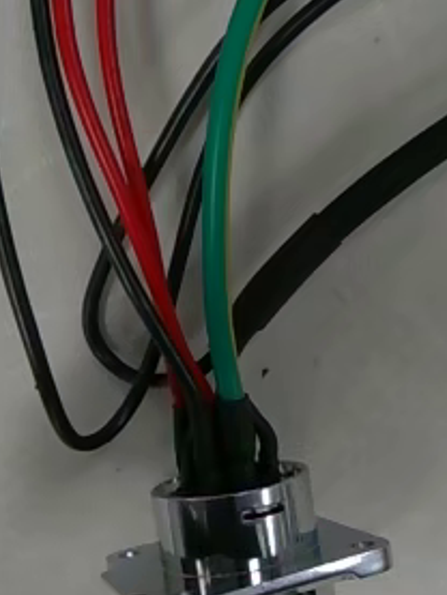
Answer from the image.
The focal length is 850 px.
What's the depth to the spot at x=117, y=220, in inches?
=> Estimated at 4.4 in.
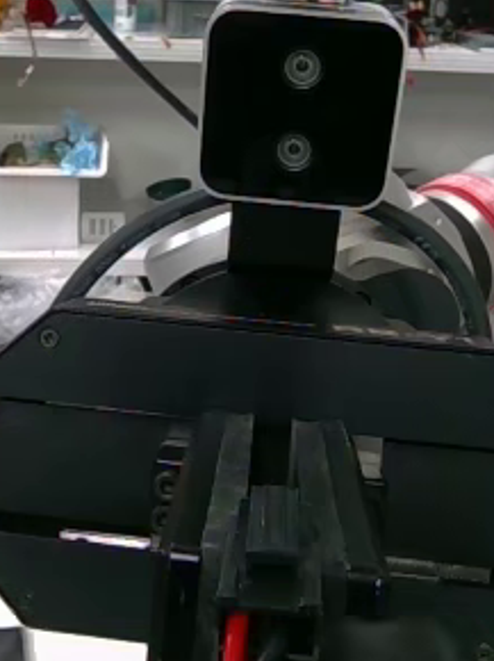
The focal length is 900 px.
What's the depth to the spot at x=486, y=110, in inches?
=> Estimated at 117.7 in.
